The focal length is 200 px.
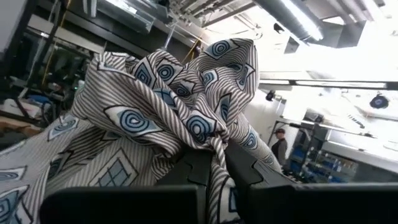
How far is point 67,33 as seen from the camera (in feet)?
12.503

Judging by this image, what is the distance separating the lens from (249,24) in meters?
3.037

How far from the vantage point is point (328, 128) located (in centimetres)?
444.6

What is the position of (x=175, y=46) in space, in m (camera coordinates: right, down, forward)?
(-0.518, -1.458, 4.526)

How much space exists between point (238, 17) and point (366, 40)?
1.637 m

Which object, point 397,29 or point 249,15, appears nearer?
point 397,29

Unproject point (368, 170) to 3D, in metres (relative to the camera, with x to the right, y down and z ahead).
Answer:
(3.466, 1.192, 4.044)

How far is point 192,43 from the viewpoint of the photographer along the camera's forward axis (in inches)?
175.82

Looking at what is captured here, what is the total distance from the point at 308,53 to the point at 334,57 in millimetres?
309

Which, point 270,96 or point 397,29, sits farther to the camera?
point 270,96

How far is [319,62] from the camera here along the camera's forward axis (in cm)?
276.8

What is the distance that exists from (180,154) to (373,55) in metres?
3.028

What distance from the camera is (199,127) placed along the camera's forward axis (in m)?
0.092

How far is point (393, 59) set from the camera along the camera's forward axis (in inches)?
87.00

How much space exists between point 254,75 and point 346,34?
8.784 ft

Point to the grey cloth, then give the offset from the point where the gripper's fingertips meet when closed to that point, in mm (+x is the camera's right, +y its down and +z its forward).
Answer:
(214,148), offset (-4, -3, -25)

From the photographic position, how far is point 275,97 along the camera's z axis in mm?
4506

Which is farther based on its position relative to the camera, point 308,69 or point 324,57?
point 308,69
